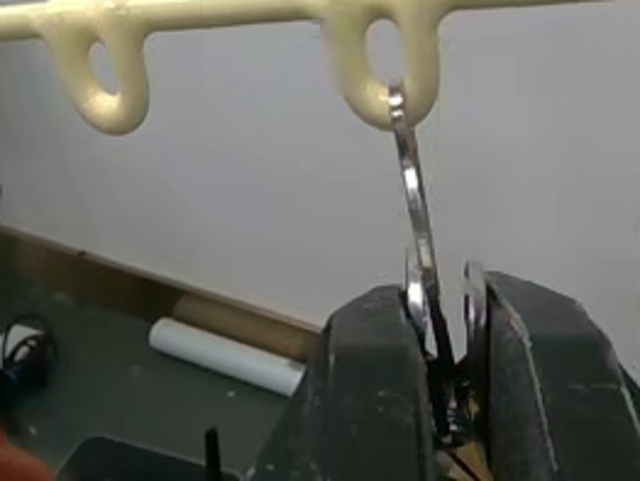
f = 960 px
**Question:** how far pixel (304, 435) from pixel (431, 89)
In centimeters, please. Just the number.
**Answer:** 5

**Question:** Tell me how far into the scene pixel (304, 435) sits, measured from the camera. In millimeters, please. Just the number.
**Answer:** 75

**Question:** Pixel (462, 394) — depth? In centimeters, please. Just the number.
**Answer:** 10

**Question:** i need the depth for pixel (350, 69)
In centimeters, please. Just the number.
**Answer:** 10

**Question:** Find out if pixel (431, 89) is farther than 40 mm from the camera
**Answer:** Yes

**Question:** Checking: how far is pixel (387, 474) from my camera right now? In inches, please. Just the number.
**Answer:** 3

